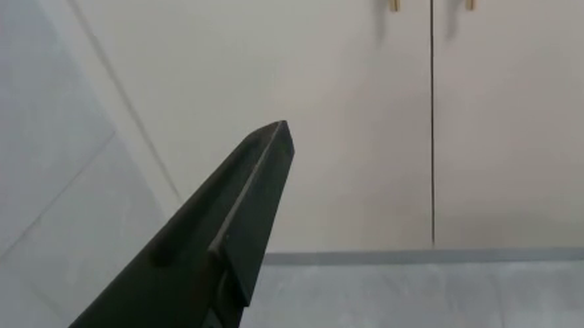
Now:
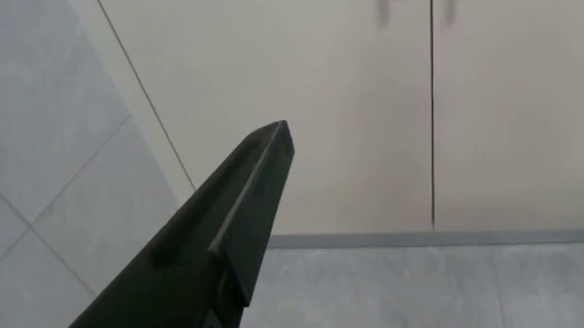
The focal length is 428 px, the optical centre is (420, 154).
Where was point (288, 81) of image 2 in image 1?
[280, 96]
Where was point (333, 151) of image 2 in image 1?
[328, 168]
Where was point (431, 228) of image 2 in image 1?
[430, 244]
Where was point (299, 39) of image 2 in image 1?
[292, 53]
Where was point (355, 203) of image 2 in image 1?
[352, 220]
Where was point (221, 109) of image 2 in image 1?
[211, 125]
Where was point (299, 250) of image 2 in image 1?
[295, 266]
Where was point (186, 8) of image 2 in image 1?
[171, 21]
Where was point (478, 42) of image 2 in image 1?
[481, 57]
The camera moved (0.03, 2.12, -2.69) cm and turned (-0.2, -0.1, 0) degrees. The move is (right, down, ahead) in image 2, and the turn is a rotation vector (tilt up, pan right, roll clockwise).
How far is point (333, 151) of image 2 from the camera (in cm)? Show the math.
In image 1: (328, 168)
Lens distortion: small
Corrected for the turn = (328, 168) rotated by (0.2, 0.1, 0) degrees = (329, 166)
Disparity in y = 166 − 151 = 15 px
Pixels from centre = 166 − 154 = 12 px
Depth = (focal length × move down − pixels from centre × move ahead) / disparity = (428 × 2.12 − 12 × (-2.69)) / 15 = (907.36 − (-32.28)) / 15 = 939.64 / 15 = 62.6 cm
